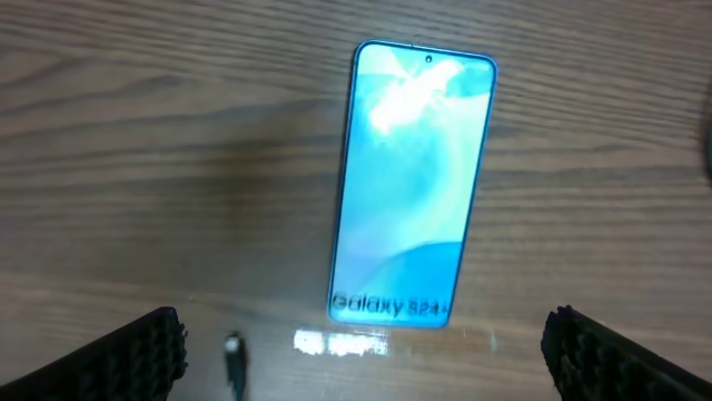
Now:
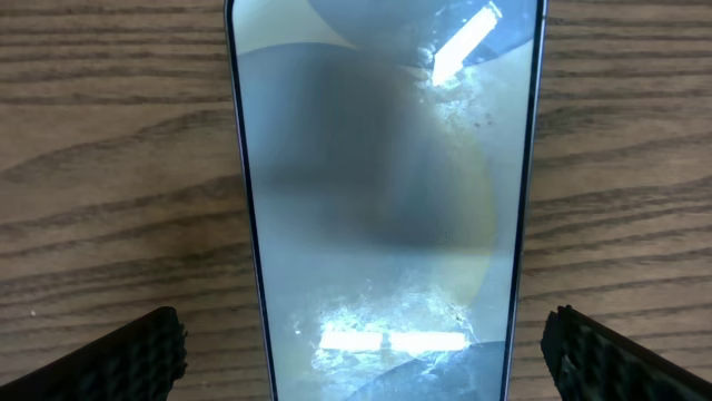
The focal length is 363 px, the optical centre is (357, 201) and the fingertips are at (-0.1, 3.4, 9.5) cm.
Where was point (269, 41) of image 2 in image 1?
[372, 71]
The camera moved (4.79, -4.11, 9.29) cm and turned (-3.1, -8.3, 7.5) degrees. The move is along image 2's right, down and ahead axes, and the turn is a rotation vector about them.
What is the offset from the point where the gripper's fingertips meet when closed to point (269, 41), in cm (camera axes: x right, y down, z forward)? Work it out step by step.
Match in image 1: (372, 71)
Lens distortion: small
With the camera's turn undone = (372, 71) rotated by (3.1, 8.3, -7.5) degrees = (407, 42)
Shift in x = 407 - 269 = 138 px
Pixels from centre = 407 - 357 = 50 px
Depth = (focal length × move right - pixels from centre × move ahead) / shift = (363 × 4.79 - 50 × 9.29) / 138 = (1738.77 - 464.5) / 138 = 1274.27 / 138 = 9.2 cm
Right of the camera = (x - centre x) × depth / focal length = (269 - 357) × 9.2 / 363 = -2.2 cm
Down from the camera = (y - centre y) × depth / focal length = (41 - 201) × 9.2 / 363 = -4.1 cm
Offset = (right, down, depth) - fingertips = (-2.2, -4.1, 9.2) - (-0.1, 3.4, 9.5) = (-2.1, -7.5, -0.3) cm
Between the fingers? no
